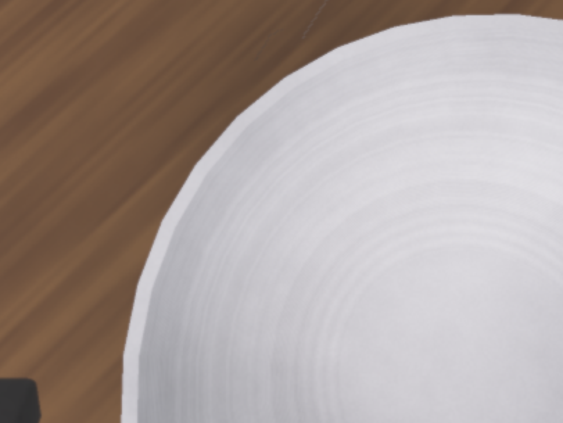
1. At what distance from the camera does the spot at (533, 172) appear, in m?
0.185 meters.
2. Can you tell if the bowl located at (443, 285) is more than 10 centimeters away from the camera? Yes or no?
Yes.
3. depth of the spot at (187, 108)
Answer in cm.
20.0 centimeters.
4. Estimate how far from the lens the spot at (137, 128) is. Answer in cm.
19.8 centimeters.
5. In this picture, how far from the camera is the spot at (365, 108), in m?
0.171 meters.
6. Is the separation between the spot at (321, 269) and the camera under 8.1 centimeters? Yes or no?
No.
